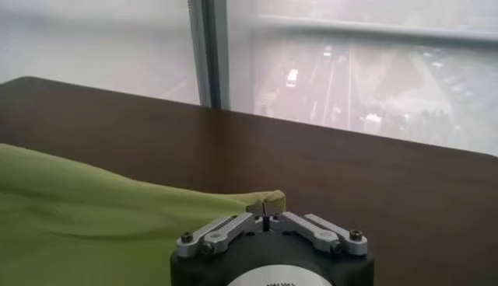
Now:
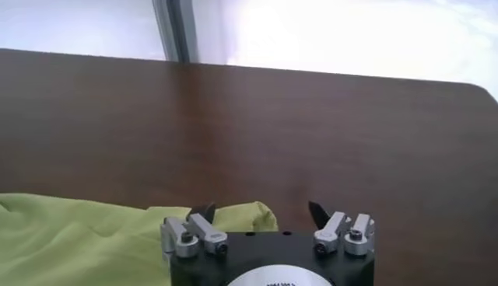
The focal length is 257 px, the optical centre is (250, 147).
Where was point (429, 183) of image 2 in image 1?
[457, 270]
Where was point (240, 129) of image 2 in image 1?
[268, 191]
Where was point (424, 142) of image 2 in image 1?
[452, 221]
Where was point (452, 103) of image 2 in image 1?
[482, 178]
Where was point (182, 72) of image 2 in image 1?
[215, 124]
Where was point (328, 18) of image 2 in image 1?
[356, 78]
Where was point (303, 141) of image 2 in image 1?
[328, 209]
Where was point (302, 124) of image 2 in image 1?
[327, 190]
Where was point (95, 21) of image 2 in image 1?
[140, 67]
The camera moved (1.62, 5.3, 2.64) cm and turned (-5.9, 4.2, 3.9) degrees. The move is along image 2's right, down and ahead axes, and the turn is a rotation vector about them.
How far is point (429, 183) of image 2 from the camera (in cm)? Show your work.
In image 1: (457, 270)
Lens distortion: small
Without the rotation = (457, 270) rotated by (5.9, -4.2, -3.9) degrees = (427, 221)
Shift in y = 221 - 183 = 38 px
Pixels from centre = 221 - 147 = 74 px
Depth = (focal length * move down - pixels from centre * move ahead) / shift = (257 * 5.3 - 74 * 2.64) / 38 = (1362.1 - 195.36) / 38 = 1166.74 / 38 = 30.7 cm
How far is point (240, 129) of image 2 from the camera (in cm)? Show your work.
In image 1: (268, 191)
Lens distortion: small
Without the rotation = (268, 191) rotated by (5.9, -4.2, -3.9) degrees = (251, 163)
Shift in y = 163 - 129 = 34 px
Pixels from centre = 163 - 147 = 16 px
Depth = (focal length * move down - pixels from centre * move ahead) / shift = (257 * 5.3 - 16 * 2.64) / 34 = (1362.1 - 42.24) / 34 = 1319.86 / 34 = 38.8 cm
